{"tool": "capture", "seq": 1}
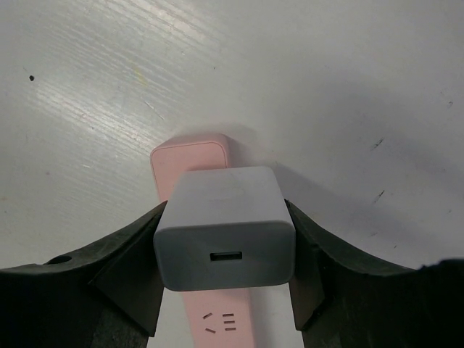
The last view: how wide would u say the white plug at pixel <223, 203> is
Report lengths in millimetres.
Something like 51 millimetres.
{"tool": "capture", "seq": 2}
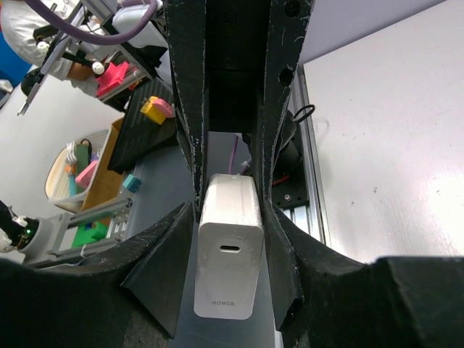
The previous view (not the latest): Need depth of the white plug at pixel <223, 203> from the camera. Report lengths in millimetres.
That's 119 millimetres.
